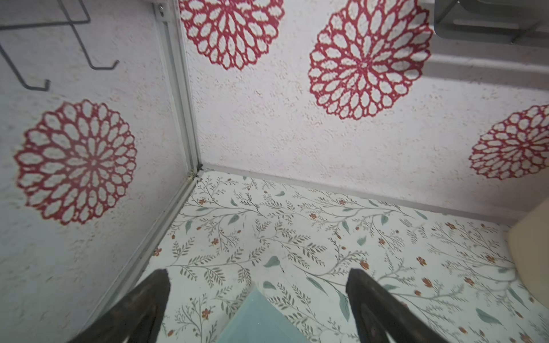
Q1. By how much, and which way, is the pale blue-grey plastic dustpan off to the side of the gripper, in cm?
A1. 0.3 centimeters to the right

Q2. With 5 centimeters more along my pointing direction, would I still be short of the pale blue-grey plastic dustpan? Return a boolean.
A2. true

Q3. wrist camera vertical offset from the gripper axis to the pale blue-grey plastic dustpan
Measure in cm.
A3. 23.1 centimeters down

